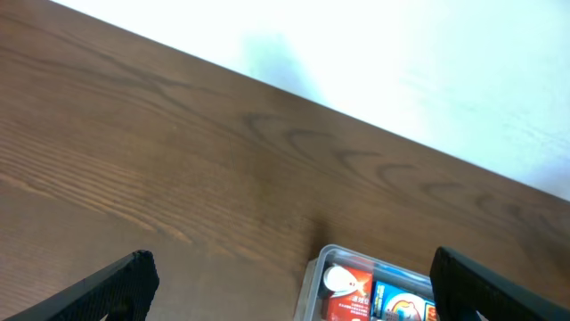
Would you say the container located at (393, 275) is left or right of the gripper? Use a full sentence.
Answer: Horizontally, the container is offset from the gripper to the right.
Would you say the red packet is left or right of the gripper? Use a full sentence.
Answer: Horizontally, the red packet is offset from the gripper to the right.
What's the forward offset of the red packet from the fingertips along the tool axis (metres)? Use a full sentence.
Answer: The approach depth from the fingertips to the red packet is about 0.205 metres.
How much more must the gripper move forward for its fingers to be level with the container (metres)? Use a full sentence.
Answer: Ignoring sideways offset, the container is ahead of the fingertips along the tool axis by 0.255 metres.
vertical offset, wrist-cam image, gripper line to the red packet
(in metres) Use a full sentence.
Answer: Measured in the wrist cam image, the red packet's vertical distance from the end effector's aim line is 0.240 metres down.
